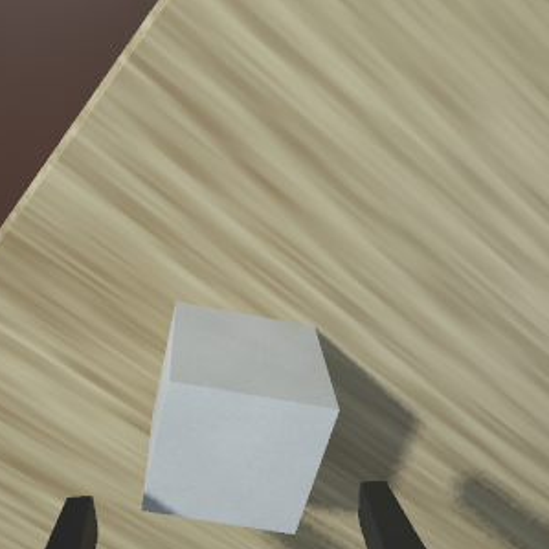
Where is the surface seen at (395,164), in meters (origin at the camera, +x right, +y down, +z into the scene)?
(0.030, -0.028, 0.179)

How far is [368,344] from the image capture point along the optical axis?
201 millimetres

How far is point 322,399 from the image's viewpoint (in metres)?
0.162

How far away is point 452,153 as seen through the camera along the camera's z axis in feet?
0.588

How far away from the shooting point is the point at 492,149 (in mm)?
180

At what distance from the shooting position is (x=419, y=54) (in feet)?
0.552

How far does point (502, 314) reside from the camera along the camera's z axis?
0.200 metres

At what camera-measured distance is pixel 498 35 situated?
6.63 inches

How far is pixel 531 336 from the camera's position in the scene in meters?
0.205

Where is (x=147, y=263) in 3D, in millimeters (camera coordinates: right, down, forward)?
(-35, -3, 183)
